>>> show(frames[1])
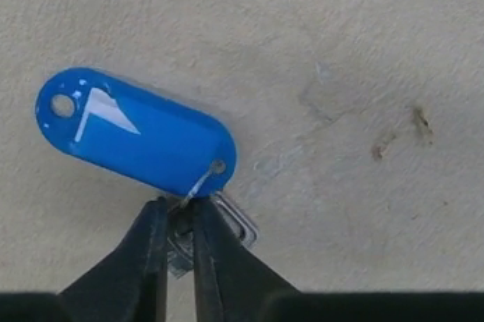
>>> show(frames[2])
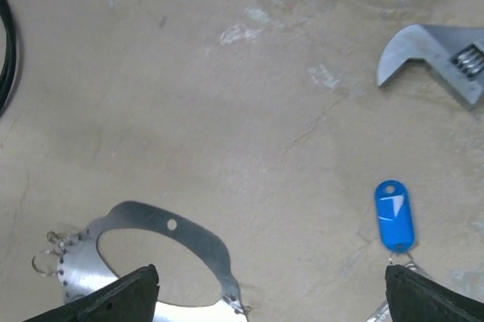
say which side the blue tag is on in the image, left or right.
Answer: Right
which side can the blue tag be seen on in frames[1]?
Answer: Left
